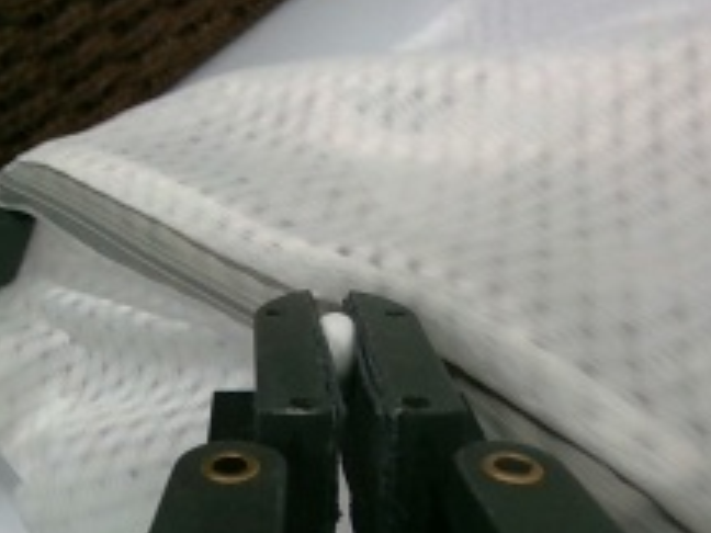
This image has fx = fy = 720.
The distance from the camera to the spot at (459, 501) comes out to 7 cm.
In this image, the depth of the spot at (340, 380) is roughly 9 cm.
The segment joining the spot at (459, 501) and the spot at (350, 70) has a length of 14 cm.
Of the spot at (327, 350) and the spot at (360, 31), the one with the larger depth is the spot at (360, 31).
The spot at (301, 123) appears at a camera distance of 17 cm.
The distance from the camera to the spot at (34, 337) comes out to 16 cm.
Seen from the camera, the spot at (350, 70) lies at a depth of 19 cm.
